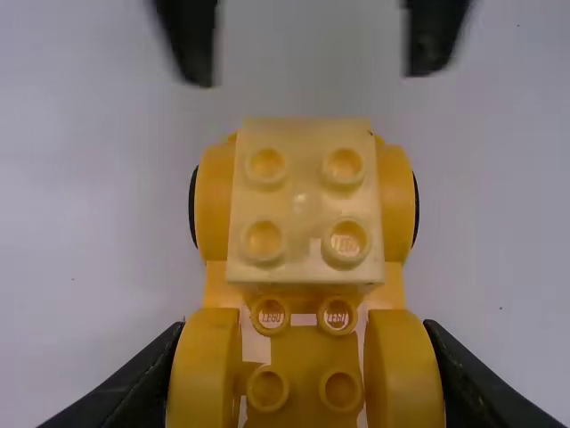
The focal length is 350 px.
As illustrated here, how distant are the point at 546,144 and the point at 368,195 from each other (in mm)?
98

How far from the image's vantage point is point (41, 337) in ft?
0.337

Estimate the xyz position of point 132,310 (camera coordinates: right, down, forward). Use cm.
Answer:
(-4.9, 2.9, 10.6)

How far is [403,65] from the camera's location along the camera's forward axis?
0.475 ft

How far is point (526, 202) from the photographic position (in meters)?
0.120

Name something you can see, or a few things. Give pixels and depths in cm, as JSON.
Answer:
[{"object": "yellow car", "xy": [307, 346], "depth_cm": 8.2}, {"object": "pale top block", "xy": [302, 201], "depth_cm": 7.6}]

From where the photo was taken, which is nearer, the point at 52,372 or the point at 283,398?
the point at 283,398

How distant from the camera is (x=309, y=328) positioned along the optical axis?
83mm

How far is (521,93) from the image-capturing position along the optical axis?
13.9 centimetres

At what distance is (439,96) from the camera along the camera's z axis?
0.138m

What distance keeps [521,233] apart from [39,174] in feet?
0.556

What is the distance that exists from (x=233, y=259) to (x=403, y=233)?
0.042 metres

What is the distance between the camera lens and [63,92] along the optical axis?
0.455 ft

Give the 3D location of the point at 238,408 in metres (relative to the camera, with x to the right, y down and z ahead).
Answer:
(-0.012, 0.043, 0.078)

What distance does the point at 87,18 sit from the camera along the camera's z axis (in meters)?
0.155

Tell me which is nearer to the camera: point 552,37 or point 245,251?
point 245,251

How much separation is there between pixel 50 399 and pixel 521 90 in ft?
0.641
